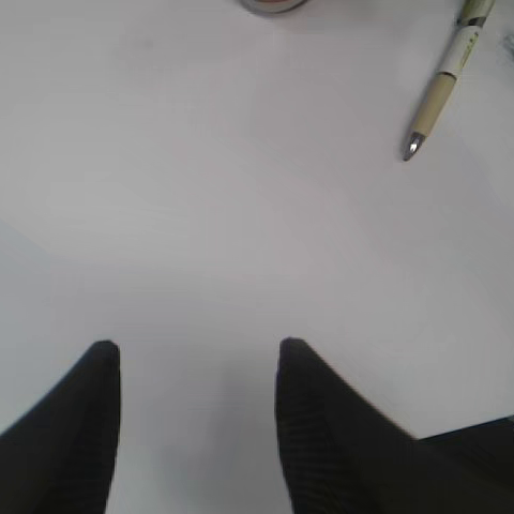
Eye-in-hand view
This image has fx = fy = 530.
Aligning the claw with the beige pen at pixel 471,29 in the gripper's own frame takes 15.9 cm right and 7.6 cm up.
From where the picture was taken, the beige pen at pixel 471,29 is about 30.5 cm away.
